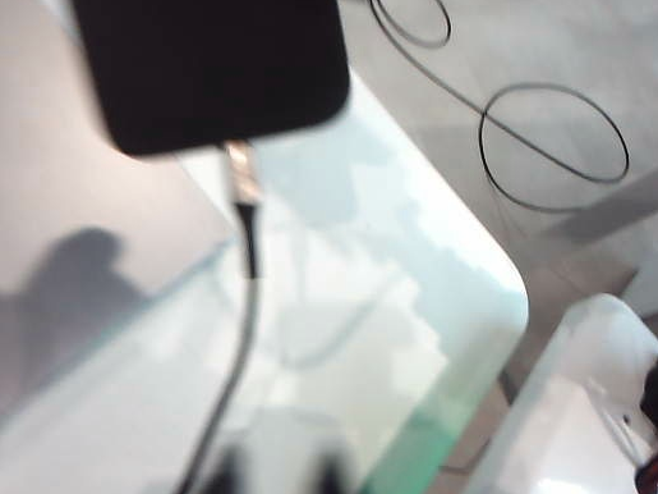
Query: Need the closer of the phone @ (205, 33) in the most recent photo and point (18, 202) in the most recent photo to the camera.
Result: the phone @ (205, 33) in the most recent photo
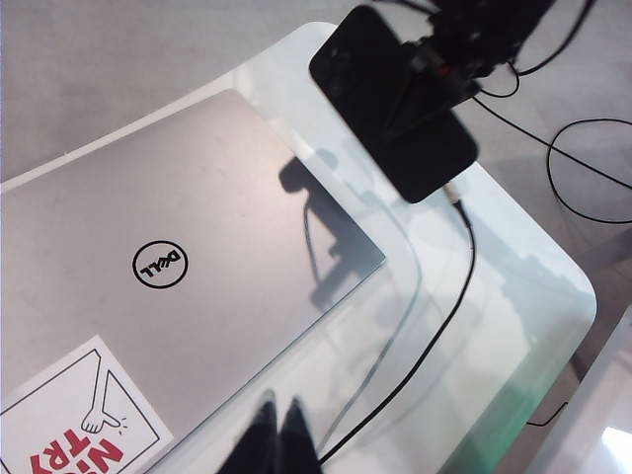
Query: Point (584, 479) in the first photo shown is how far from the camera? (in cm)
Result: ~32.8 cm
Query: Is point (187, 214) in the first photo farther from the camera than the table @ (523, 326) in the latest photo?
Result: no
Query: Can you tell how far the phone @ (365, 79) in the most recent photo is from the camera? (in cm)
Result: ~39.8 cm
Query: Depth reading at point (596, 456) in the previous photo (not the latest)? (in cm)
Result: ~33.8 cm
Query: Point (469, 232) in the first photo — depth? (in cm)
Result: ~46.7 cm
